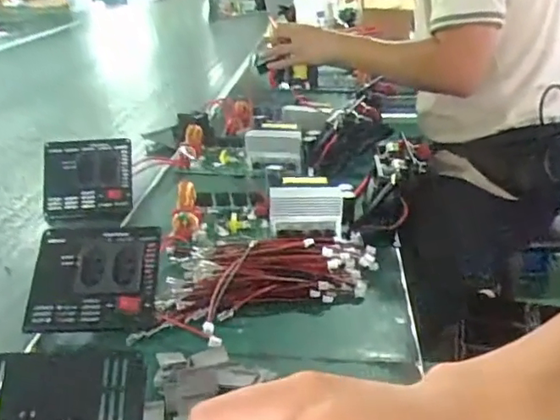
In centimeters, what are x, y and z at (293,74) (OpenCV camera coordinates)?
(2.6, -26.0, 110.3)

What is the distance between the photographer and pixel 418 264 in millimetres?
1137

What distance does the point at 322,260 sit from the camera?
49.8cm

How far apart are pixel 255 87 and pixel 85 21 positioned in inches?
63.01

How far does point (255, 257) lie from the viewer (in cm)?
50.1

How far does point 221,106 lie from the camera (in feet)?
2.77

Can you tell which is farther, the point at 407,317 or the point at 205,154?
the point at 205,154

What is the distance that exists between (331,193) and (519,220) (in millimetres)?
676

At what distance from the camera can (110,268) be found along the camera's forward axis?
0.46m

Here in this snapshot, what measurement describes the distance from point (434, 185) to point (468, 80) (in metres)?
0.19

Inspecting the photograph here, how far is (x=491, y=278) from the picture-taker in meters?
1.15

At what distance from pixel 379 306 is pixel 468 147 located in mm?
642

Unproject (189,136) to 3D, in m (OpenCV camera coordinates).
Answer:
(-0.123, -0.100, 0.785)

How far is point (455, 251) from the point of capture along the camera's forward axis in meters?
1.11

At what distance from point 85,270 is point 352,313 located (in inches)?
8.45

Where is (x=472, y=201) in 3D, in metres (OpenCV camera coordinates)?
(0.353, -0.015, 1.060)

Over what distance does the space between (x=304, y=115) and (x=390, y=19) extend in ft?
2.97

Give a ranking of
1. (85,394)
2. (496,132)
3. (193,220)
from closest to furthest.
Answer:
1. (85,394)
2. (193,220)
3. (496,132)

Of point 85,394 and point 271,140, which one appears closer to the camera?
point 85,394

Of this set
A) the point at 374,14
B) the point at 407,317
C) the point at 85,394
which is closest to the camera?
the point at 85,394

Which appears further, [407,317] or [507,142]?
[507,142]

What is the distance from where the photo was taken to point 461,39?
3.067 ft

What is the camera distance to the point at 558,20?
3.337ft
